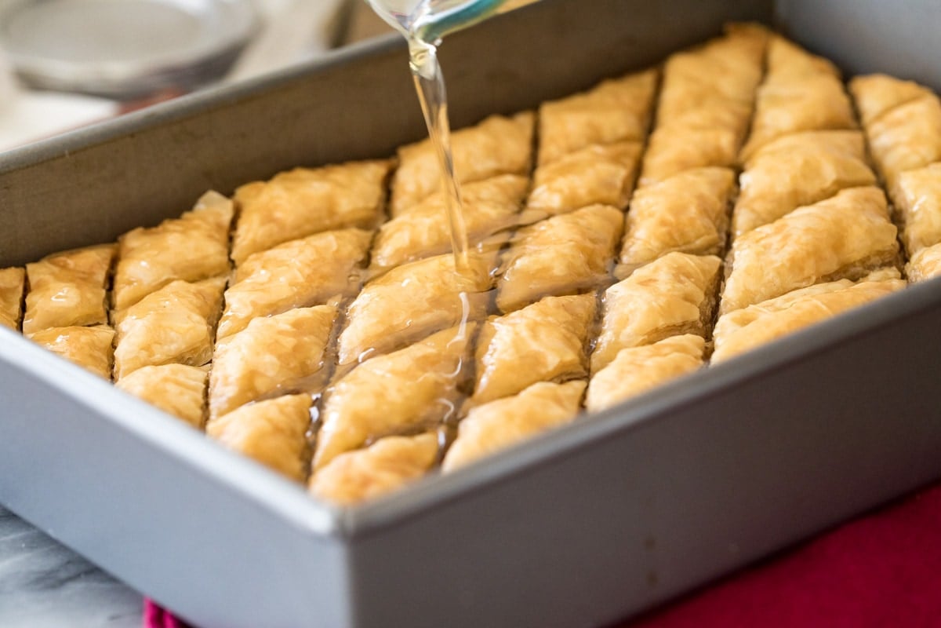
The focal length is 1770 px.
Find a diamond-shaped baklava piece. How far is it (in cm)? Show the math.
Location: (797, 312)
Endpoints: (716, 340), (899, 276)
Apparent size = sqrt((899 - 716)^2 + (340 - 276)^2) = 194 px
Real size ≈ 5.3 cm
Distance = focal length * real size / apparent size = 1770 * 5.3 / 194 = 48.4 cm
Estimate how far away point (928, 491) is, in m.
0.479
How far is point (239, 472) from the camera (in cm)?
39.7
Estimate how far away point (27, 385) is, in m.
0.435
